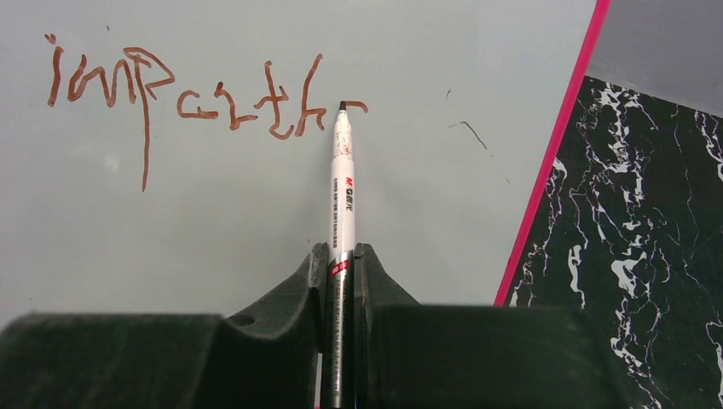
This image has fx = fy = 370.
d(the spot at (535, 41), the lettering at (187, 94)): 0.161 m.
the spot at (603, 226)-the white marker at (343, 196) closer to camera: The white marker at (343, 196).
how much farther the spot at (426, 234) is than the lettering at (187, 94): 0.035 m.
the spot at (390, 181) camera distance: 0.192 m.
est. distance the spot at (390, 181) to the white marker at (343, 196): 0.053 m.
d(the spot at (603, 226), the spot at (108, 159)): 0.445 m.
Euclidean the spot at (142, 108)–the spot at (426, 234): 0.156 m.
